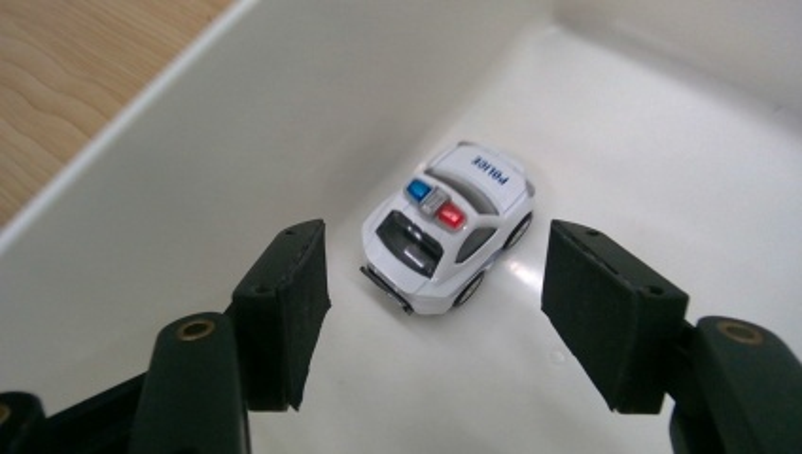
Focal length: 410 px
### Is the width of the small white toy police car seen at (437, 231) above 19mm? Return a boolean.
True

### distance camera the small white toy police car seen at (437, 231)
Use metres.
0.13m

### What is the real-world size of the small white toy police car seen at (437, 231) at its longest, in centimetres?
6cm

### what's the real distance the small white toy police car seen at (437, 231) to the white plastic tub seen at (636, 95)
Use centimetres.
11cm

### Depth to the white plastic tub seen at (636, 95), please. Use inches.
7in

